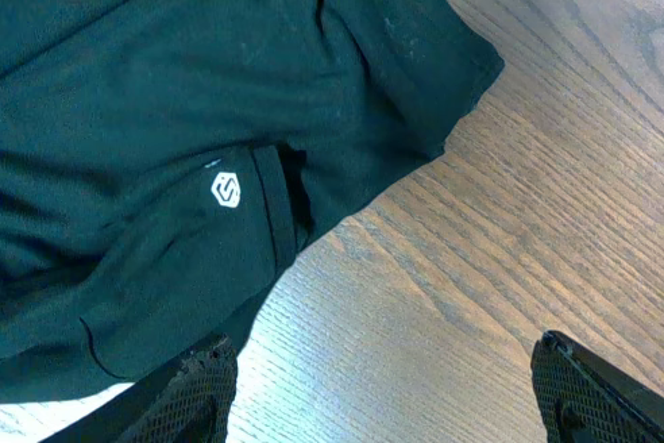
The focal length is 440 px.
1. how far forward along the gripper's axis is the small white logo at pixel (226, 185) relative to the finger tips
0.143 meters
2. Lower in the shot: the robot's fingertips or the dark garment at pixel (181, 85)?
the robot's fingertips
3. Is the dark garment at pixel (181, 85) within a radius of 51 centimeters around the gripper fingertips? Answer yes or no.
yes
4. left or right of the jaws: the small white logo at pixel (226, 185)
left
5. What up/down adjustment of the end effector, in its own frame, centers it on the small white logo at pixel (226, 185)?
0.024 meters down
